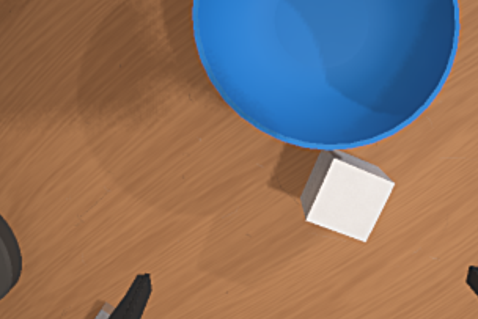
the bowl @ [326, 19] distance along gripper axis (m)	0.150
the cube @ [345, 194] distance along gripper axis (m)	0.113
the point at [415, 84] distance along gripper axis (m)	0.124
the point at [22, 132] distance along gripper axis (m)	0.157
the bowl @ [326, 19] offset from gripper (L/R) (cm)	right by 2.5
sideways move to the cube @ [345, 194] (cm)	right by 3.3
